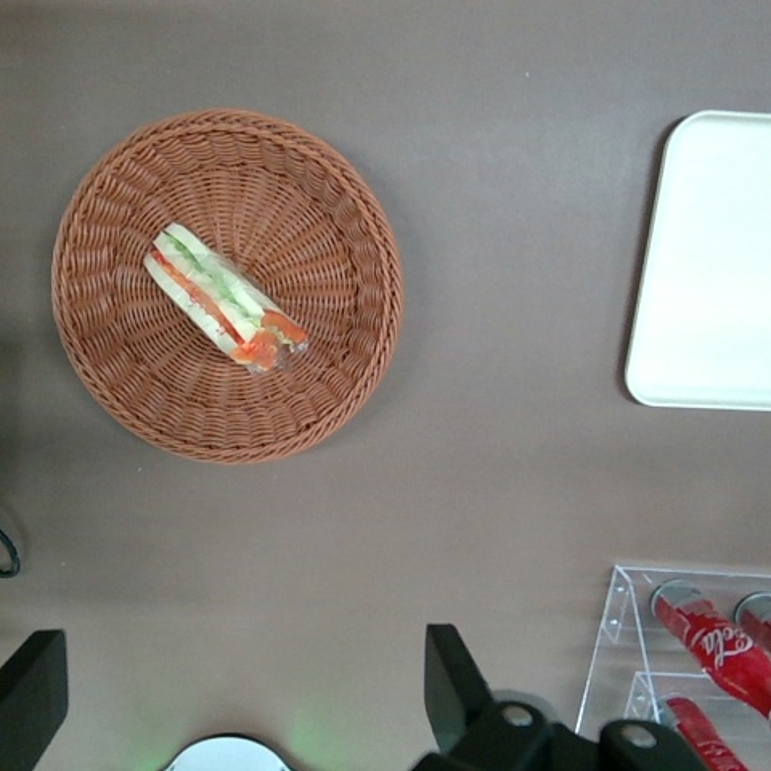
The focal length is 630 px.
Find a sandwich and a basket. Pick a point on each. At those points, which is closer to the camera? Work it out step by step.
Sandwich: pixel (220, 297), depth ≈ 48.0 cm
Basket: pixel (121, 387), depth ≈ 55.3 cm
Compare the depths: 48.0 < 55.3
Answer: sandwich
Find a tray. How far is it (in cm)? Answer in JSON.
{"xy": [747, 257], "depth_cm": 57.6}
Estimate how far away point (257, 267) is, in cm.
55.1
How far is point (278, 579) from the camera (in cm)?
65.4
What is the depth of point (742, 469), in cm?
63.2
